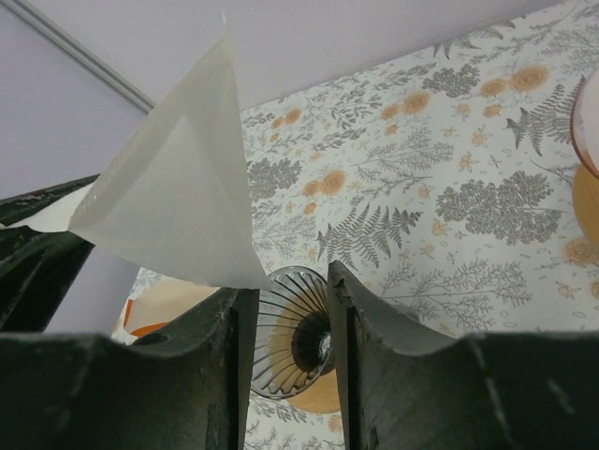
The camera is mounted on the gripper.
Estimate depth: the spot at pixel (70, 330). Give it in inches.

approximately 30.0 in

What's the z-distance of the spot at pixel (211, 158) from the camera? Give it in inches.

approximately 4.3 in

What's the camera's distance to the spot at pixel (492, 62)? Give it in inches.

approximately 19.8 in

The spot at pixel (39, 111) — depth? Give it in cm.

approximately 73.9 cm

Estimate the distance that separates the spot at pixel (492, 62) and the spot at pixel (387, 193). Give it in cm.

approximately 23.1 cm

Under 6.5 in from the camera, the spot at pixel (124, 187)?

yes

